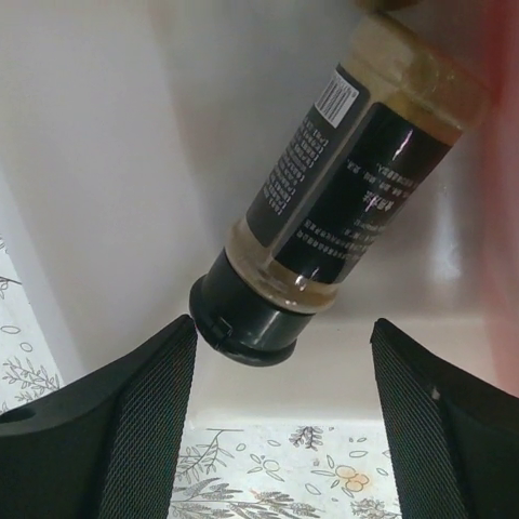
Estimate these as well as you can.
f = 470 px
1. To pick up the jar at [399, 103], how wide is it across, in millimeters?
About 33 millimeters, judging by the image.
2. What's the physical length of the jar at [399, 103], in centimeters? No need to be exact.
I'd guess 10 centimeters.
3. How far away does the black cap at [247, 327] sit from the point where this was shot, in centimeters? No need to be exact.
About 13 centimeters from the camera.
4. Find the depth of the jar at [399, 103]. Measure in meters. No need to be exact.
0.11 meters or so.
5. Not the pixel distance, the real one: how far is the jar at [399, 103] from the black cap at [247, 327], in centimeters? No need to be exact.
7 centimeters
